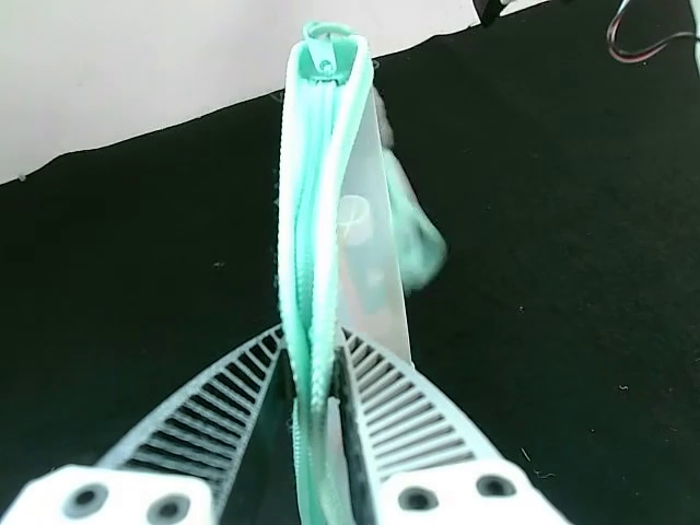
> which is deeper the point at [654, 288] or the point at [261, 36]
The point at [261, 36].
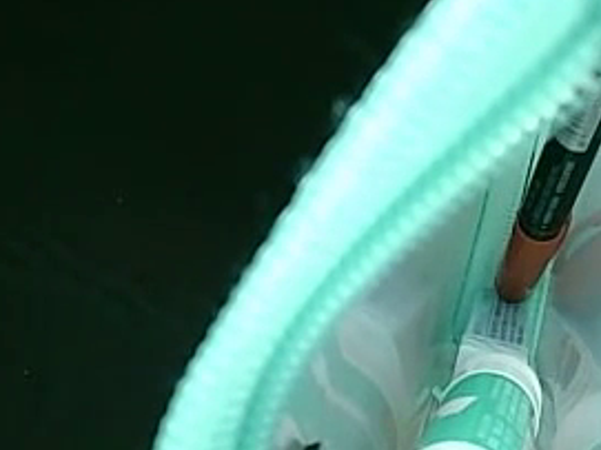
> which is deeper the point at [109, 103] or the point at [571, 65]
The point at [109, 103].
